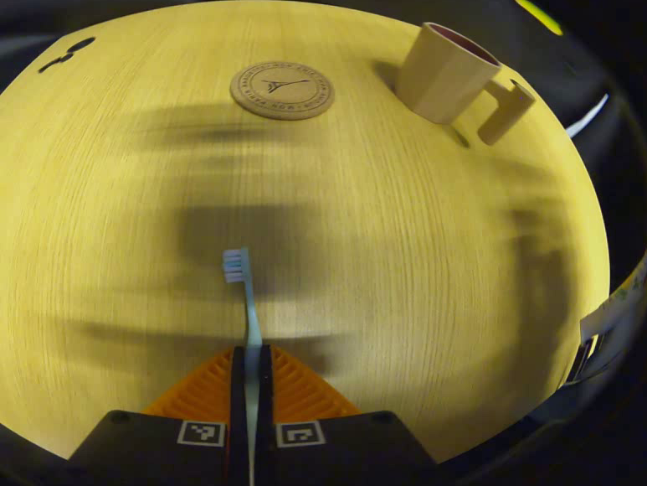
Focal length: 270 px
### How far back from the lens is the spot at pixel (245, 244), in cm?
That's 14.9 centimeters.

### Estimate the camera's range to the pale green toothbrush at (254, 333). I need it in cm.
That's 13.5 centimeters.

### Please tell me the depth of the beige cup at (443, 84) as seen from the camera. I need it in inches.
Estimated at 6.6 inches.

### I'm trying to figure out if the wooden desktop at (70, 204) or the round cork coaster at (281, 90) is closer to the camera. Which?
The wooden desktop is nearer the lens.

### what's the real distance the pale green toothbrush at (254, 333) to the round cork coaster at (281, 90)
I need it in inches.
About 8.1 inches apart.

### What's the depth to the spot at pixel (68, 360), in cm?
It's 9.7 centimeters away.

